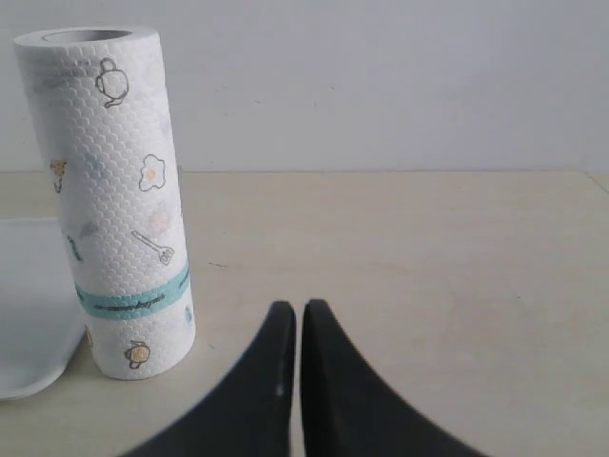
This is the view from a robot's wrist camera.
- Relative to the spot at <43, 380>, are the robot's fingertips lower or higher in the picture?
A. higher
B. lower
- A.
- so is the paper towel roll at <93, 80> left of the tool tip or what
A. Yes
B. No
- A.
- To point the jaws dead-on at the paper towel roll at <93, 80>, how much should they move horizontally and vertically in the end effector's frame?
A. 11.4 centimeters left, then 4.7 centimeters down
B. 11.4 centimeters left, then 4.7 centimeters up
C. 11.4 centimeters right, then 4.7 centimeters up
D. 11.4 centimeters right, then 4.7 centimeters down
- B.
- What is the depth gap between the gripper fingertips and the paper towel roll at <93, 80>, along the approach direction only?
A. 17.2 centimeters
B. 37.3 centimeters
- A.
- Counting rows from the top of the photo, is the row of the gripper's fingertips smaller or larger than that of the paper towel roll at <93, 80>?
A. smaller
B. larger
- B.
